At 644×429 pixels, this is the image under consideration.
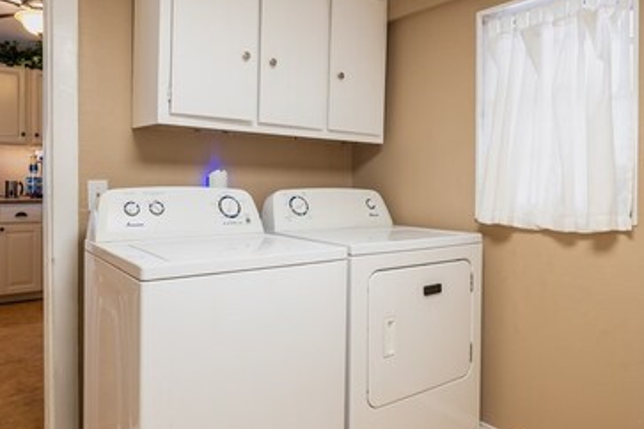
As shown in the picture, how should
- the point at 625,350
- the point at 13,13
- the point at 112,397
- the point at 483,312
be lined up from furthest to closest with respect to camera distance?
the point at 13,13
the point at 483,312
the point at 625,350
the point at 112,397

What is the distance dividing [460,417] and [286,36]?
6.19 feet

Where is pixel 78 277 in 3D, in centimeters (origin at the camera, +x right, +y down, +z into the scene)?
(-103, 26, 203)

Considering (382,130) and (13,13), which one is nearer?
(382,130)

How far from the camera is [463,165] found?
2.45 m

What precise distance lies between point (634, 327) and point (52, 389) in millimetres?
2318

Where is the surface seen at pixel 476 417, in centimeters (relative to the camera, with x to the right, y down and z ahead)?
(71, 93, 235)

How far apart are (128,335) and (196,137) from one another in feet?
3.90

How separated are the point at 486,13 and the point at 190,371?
2041 mm

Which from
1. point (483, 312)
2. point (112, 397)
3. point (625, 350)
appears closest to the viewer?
point (112, 397)

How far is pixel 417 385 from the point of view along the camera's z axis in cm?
205

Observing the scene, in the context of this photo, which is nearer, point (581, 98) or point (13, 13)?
point (581, 98)

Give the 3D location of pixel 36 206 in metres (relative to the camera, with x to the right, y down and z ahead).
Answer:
(-2.72, -0.08, 4.49)

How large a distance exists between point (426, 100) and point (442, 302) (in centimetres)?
109

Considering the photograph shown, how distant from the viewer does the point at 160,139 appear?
87.5 inches

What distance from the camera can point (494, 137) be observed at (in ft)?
7.52

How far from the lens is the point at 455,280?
218 cm

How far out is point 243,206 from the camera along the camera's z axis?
7.10 ft

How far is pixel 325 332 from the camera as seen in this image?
5.60ft

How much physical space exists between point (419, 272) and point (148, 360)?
1.13m

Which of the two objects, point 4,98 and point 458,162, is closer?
point 458,162

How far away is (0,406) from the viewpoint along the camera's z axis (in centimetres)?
253

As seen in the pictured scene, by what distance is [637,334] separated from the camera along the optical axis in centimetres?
194
